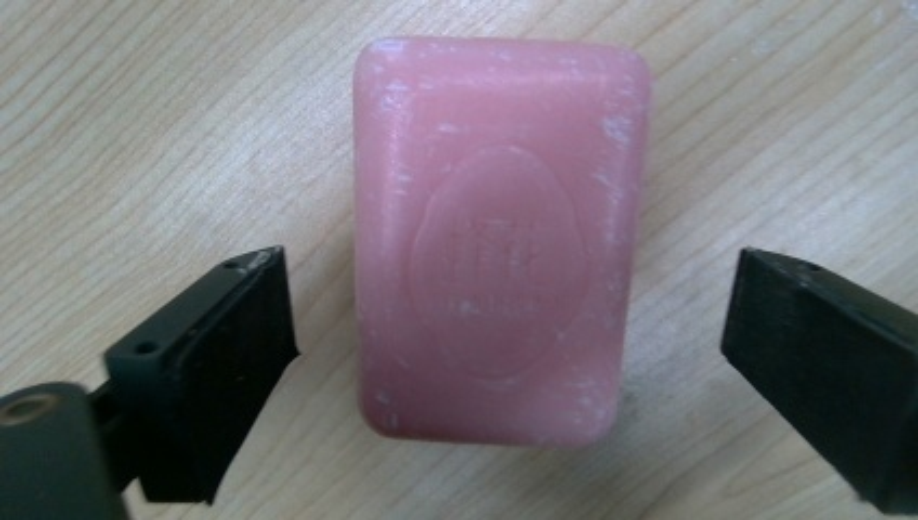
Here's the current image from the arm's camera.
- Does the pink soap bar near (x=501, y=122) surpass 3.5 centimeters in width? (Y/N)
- Y.
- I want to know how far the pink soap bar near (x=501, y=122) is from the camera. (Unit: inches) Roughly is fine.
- Depth: 3 inches.
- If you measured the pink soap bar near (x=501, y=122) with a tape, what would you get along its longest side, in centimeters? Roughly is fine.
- About 7 centimeters.
